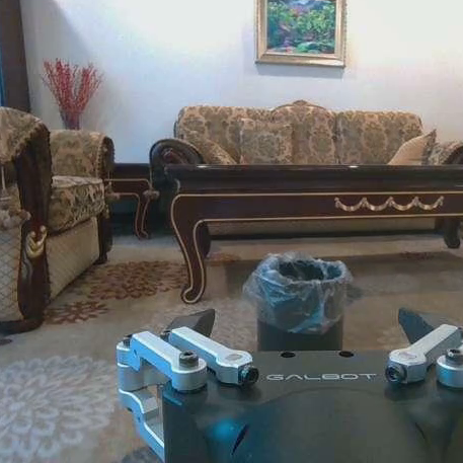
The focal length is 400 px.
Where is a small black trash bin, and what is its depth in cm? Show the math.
Position in the image: (296, 290)
Opposite edges: (252, 301), (345, 301)
Size in pixels = 345 - 252 = 93 px
Real size ≈ 22.3 cm
Distance = focal length * real size / size in pixels = 400 * 22.3 / 93 = 95.9 cm
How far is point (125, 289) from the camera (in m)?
1.673
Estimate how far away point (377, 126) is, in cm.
336.8
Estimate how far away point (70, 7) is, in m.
3.116
